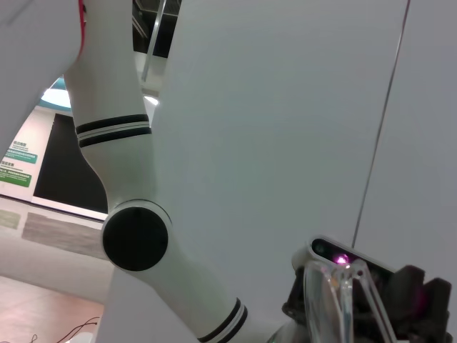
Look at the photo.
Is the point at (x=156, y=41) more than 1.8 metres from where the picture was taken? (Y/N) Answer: Y
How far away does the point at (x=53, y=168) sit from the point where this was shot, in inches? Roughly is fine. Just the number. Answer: 161
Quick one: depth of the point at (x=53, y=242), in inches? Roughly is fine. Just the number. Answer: 150
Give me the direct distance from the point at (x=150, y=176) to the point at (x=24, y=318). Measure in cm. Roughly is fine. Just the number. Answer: 249
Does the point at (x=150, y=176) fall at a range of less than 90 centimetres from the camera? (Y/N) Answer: Y
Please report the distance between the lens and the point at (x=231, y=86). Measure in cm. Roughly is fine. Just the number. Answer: 74
